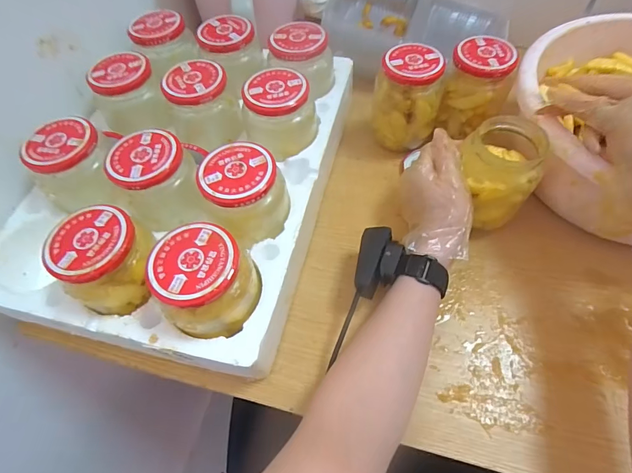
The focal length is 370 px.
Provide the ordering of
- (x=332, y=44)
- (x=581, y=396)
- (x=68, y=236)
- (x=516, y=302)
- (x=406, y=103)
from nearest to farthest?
(x=68, y=236) < (x=581, y=396) < (x=516, y=302) < (x=406, y=103) < (x=332, y=44)

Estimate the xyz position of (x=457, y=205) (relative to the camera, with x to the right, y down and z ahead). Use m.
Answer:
(0.138, -0.030, 0.357)

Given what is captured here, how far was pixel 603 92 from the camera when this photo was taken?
317 mm

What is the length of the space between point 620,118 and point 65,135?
0.499m

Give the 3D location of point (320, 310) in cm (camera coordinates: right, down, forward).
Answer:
(0.5, 8.0, 39.8)

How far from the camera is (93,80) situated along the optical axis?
0.410 meters

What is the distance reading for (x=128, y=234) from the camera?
11.94 inches

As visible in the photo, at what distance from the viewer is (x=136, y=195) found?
355 mm

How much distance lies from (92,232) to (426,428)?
1.097ft

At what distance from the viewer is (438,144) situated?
0.389 m

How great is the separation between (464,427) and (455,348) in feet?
0.227

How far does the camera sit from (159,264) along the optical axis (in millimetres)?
285

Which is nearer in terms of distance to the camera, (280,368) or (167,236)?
(167,236)

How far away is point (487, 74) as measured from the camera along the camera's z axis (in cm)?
40.7

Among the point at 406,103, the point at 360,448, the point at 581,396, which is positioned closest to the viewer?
the point at 360,448

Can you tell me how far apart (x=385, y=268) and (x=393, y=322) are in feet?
0.168

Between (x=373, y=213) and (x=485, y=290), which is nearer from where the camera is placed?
(x=485, y=290)

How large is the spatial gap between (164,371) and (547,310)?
0.399 m

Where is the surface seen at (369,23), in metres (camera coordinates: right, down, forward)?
(0.086, -0.342, 0.587)

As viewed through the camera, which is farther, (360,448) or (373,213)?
(373,213)

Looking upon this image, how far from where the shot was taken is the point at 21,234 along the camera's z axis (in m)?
0.379

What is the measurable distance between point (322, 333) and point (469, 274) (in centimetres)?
17.3

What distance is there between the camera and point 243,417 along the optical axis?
571 millimetres
